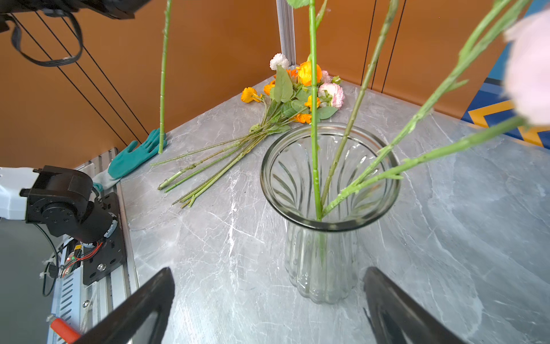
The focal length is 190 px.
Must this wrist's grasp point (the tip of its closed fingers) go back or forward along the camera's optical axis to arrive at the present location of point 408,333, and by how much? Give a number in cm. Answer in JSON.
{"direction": "back", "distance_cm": 2.8}

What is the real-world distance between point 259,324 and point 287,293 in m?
0.054

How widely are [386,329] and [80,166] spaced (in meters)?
0.812

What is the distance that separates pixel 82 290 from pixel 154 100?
50.1 cm

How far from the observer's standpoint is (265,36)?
73.8cm

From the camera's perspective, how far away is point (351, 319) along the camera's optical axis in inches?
9.98

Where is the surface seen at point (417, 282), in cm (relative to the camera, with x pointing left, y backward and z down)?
(-20.6, -26.7, 14.9)

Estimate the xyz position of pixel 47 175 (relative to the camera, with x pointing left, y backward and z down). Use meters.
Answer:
(0.372, -0.323, 0.012)

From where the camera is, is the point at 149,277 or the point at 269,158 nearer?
the point at 269,158

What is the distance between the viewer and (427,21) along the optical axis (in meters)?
0.438

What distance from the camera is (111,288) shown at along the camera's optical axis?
0.336 meters

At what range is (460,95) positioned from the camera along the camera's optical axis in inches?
17.95

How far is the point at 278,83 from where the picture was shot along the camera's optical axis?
0.548m

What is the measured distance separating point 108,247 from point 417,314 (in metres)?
0.493

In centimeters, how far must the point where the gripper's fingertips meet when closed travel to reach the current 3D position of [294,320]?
22.3

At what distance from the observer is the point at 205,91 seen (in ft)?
2.320

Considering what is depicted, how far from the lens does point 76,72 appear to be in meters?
0.496

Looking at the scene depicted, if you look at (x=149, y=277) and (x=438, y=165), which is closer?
(x=149, y=277)

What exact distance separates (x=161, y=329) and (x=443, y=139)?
22.04 inches

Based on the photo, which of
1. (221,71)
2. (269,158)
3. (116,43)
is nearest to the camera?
(269,158)

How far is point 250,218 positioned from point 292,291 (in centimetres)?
13.9

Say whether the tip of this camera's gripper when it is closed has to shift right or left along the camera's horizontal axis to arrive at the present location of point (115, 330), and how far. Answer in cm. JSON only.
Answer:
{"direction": "left", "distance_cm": 5.0}

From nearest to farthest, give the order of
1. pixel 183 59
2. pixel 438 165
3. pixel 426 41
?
pixel 438 165 → pixel 426 41 → pixel 183 59

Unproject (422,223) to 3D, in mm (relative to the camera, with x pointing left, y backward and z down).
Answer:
(-252, -316, 86)

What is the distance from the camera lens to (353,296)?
269 millimetres

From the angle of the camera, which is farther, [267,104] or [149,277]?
[267,104]

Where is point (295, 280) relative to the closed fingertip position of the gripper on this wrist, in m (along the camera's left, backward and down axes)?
(-0.039, -0.195, 0.107)
